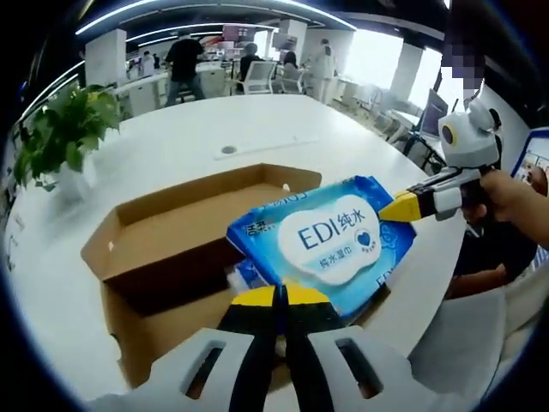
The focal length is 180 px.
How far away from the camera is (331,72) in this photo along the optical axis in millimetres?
2789

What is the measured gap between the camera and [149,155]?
0.407m

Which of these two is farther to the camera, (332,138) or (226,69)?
(226,69)

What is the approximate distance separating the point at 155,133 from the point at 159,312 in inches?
23.21

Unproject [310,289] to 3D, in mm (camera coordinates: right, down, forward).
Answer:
(18, 51, 101)

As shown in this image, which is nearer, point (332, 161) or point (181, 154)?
point (181, 154)

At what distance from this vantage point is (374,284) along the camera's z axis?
136 mm

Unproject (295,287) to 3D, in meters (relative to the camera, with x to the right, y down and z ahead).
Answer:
(0.009, 0.051, 0.105)

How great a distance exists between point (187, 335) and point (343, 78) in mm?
5189

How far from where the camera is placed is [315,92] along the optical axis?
3.145 metres

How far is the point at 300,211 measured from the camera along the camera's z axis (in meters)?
0.153

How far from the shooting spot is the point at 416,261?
0.291m

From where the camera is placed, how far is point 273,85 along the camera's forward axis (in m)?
2.551

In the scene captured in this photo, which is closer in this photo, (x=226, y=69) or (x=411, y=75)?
(x=226, y=69)

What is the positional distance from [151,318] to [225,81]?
3.152 meters

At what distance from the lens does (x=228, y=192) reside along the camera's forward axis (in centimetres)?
32.6

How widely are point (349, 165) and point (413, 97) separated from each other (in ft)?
15.078
